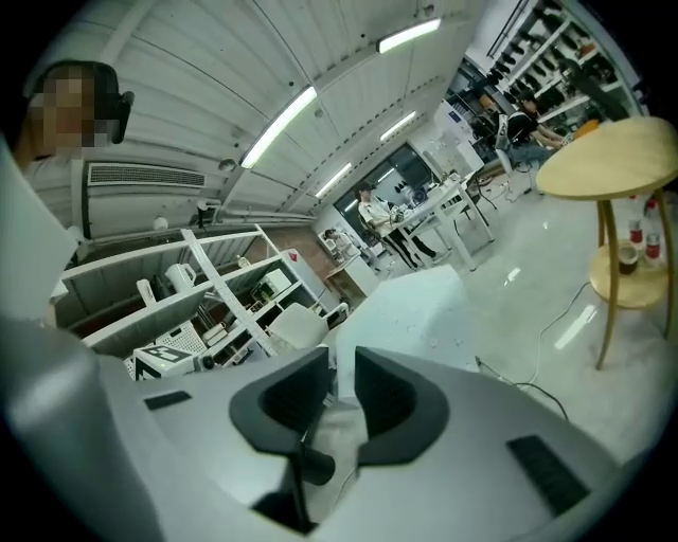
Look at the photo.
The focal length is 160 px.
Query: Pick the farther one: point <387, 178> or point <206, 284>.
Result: It would be point <387, 178>.
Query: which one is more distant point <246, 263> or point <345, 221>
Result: Point <345, 221> is the farther one.
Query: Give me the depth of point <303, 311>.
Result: The camera is 1.50 meters from point <303, 311>.
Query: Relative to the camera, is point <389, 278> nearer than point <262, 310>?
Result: No
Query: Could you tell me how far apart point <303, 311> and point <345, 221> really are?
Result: Close to 3.65 meters.
